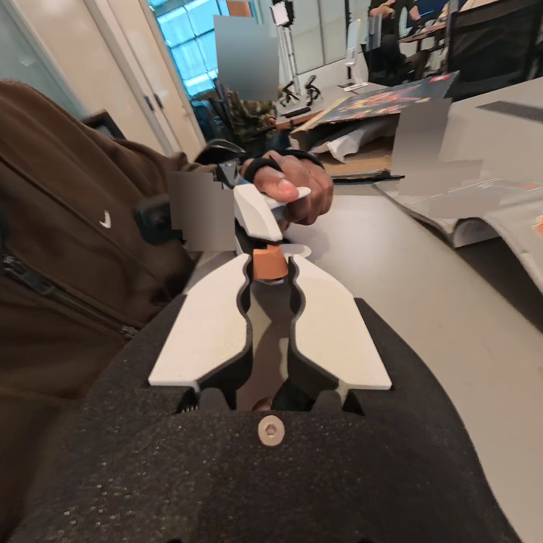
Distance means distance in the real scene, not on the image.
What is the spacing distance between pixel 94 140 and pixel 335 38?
6.691 metres

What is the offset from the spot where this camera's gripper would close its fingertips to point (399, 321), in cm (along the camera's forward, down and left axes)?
(5.0, 5.1, -11.0)

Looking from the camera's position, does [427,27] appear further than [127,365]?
Yes

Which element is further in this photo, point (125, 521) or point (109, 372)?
point (109, 372)

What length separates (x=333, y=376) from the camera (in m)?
0.065

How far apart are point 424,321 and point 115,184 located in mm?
387

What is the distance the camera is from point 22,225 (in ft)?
0.644

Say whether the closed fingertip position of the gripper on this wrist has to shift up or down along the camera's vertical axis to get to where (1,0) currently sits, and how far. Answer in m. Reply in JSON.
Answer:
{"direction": "up", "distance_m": 1.716}

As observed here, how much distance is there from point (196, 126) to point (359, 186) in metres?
4.202

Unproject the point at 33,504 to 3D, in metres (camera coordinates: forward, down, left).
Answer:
(0.156, 0.159, 0.163)

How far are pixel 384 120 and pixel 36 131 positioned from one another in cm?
55.4

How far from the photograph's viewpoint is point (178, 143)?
10.239ft

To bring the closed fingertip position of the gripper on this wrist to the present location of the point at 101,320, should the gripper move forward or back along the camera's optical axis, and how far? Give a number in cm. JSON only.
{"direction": "forward", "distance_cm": 7.7}

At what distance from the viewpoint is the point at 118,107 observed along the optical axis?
2266 millimetres

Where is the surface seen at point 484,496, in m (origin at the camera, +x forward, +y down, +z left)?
(0.045, 0.044, -0.042)

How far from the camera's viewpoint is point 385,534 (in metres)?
0.038

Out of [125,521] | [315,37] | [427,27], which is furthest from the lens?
[315,37]

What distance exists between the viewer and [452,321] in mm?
182

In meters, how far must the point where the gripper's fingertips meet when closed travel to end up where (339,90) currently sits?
2.367

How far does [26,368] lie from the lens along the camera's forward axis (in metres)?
0.166

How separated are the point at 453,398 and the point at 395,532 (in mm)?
150

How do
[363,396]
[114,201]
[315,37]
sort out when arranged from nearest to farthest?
[363,396] → [114,201] → [315,37]

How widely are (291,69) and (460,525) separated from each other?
6027 mm

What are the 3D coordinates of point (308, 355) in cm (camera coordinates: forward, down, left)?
(7.1, 2.6, -1.1)

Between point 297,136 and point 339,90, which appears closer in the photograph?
point 297,136

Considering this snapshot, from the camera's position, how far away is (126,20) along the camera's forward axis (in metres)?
2.517

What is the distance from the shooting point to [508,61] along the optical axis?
4.658ft
